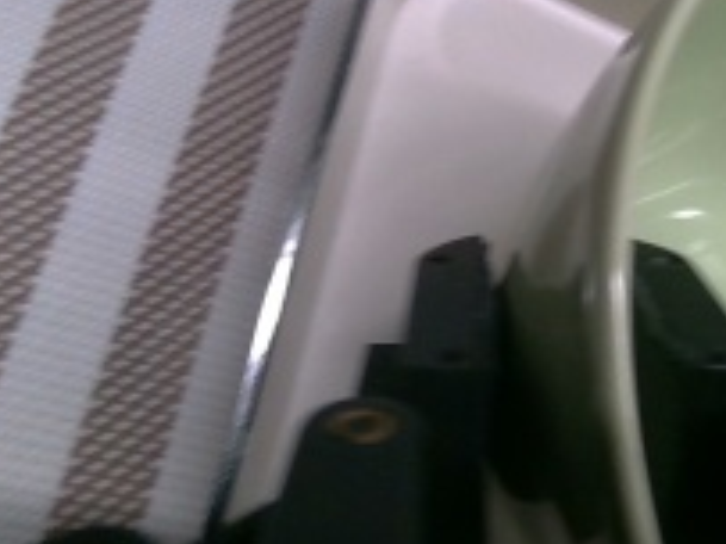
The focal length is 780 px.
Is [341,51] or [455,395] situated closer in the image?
[455,395]

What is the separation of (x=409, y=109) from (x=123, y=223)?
2.01 inches

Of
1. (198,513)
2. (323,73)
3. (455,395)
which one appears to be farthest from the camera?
(323,73)

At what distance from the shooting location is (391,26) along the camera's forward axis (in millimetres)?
138

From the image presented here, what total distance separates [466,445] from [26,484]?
0.064 meters

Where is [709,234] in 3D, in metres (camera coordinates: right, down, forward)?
(0.069, -0.007, 0.146)

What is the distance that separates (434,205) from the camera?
0.134 m

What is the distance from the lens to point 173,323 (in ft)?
0.388

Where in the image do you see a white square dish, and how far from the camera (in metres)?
(438, 62), 0.140 metres

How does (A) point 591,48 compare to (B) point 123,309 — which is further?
(A) point 591,48

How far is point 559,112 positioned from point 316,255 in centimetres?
5.7

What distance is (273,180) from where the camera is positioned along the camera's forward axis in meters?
0.128

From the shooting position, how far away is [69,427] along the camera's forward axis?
111 millimetres

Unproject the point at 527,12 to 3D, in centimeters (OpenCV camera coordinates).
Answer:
(3.2, -5.1, 14.8)

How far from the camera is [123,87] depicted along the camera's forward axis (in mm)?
124

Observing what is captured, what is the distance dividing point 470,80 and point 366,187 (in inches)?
1.20

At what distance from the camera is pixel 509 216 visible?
13.9cm

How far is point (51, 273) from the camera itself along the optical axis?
115 mm
